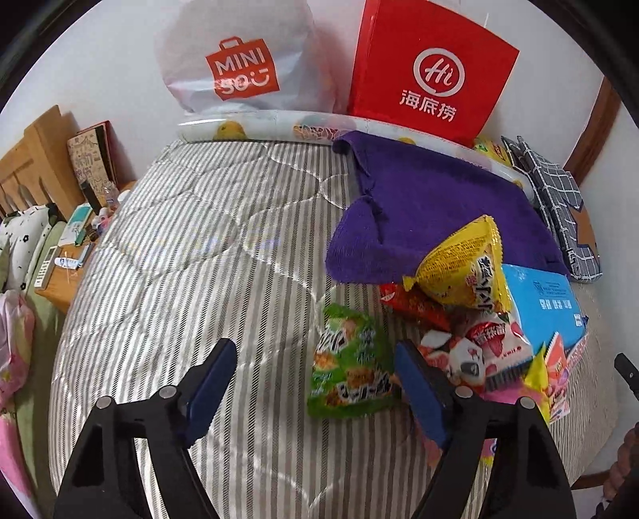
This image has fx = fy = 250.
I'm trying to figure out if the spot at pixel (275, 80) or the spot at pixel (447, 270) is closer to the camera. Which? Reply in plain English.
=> The spot at pixel (447, 270).
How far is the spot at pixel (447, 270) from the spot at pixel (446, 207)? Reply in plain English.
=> Just about 189 millimeters.
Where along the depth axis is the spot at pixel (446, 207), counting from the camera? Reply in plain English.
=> Roughly 273 millimeters from the viewpoint.
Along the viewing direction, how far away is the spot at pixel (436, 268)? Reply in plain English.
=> Looks like 132 millimeters.
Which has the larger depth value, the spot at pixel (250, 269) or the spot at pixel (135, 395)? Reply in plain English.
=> The spot at pixel (250, 269) is the more distant one.
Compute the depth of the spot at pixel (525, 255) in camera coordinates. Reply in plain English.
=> Approximately 253 millimeters.
